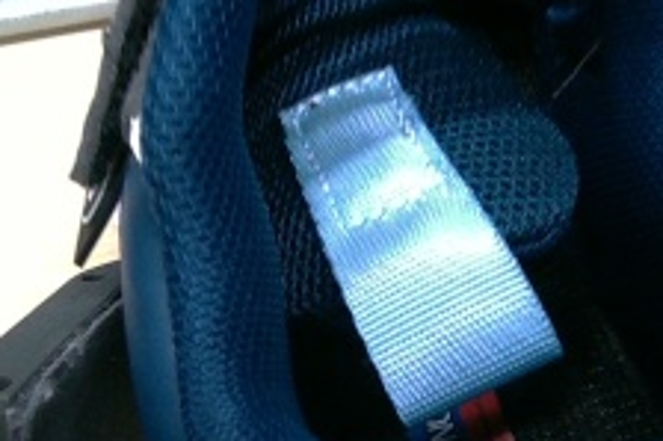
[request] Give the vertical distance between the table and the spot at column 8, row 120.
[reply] It's 0.000 metres up.
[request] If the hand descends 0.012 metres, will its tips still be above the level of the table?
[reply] yes
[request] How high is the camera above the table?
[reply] It's 0.128 metres up.
